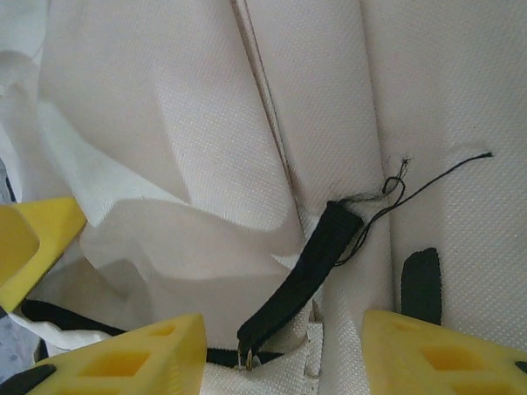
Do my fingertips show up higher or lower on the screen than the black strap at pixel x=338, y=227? In the image, the fingertips appear lower than the black strap at pixel x=338, y=227.
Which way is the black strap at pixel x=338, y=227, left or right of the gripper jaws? Hmm, right.
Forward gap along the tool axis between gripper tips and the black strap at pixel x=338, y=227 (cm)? 0.8 cm.
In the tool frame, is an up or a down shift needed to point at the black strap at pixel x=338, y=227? You'd move up.
